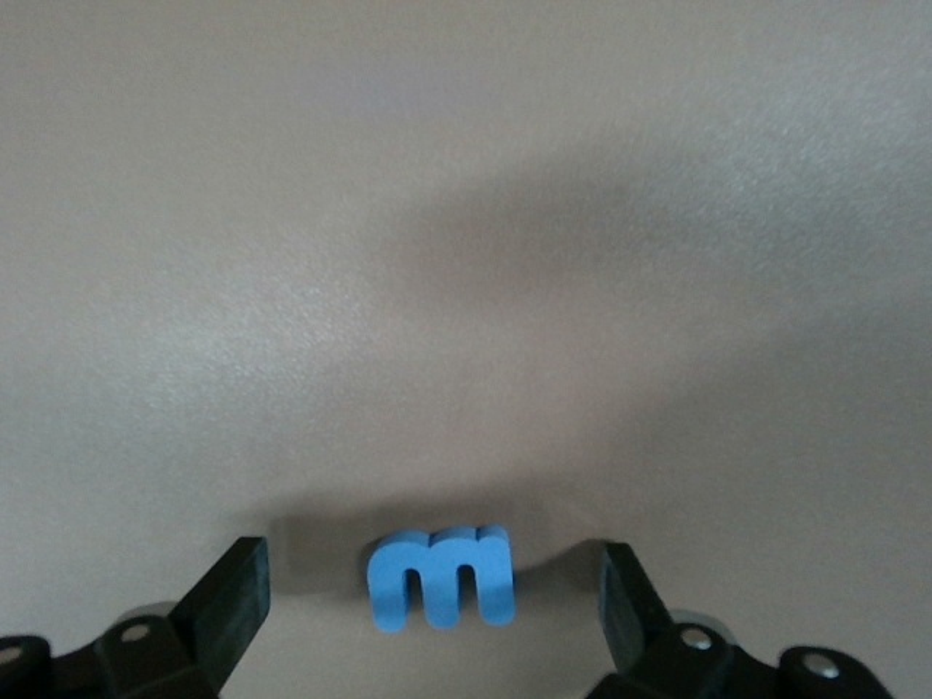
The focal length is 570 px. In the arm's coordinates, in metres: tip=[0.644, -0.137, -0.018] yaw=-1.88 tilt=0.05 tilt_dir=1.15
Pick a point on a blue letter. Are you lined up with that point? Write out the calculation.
Blue letter: pixel (439, 557)
Where the gripper would land: (435, 569)
Offset right in the image ≈ 0.004 m
Offset up in the image ≈ 0.013 m
Image right, in the arm's axes = (cos(yaw), sin(yaw)) = (cos(-1.88), sin(-1.88)) = (-0.304, -0.953)
Image up, in the arm's axes = (-sin(yaw), cos(yaw)) = (0.953, -0.304)
Move = offset right × image right + offset up × image up = 0.004 × (-0.304, -0.953) + 0.013 × (0.953, -0.304) = (0.011, -0.008) m
Goal = tip + move = (0.644, -0.137) + (0.011, -0.008) = (0.655, -0.145) m
Length of the move = √(0.011² + (-0.008)²) = 0.014 m
Lined up (within 0.02 m)? 0.014 < 0.02, so yes
